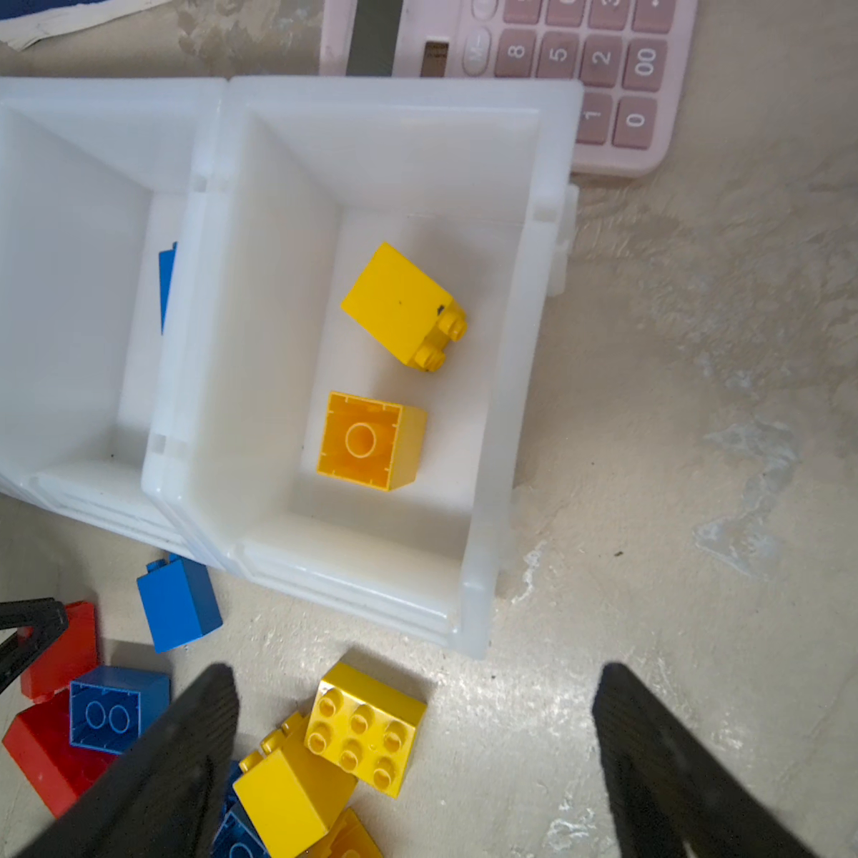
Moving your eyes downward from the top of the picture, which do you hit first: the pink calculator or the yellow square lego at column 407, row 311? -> The pink calculator.
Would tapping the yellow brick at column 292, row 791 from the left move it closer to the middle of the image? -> Yes.
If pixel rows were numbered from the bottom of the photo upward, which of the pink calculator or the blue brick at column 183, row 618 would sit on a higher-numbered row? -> The pink calculator.
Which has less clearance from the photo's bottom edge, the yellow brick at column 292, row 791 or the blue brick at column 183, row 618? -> The yellow brick.
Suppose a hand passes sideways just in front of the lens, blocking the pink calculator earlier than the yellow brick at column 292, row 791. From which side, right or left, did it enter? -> Right.
